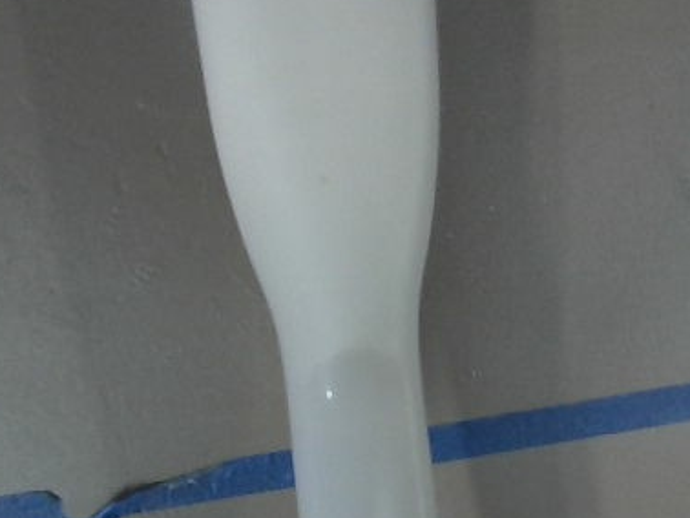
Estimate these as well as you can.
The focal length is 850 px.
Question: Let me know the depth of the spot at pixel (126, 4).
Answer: ~180 millimetres

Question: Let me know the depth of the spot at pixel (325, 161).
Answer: ~136 millimetres

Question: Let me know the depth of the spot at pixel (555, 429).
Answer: ~209 millimetres

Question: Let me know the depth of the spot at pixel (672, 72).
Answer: ~195 millimetres

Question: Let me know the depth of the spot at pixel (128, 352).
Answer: ~193 millimetres

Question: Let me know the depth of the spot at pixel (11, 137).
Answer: ~182 millimetres

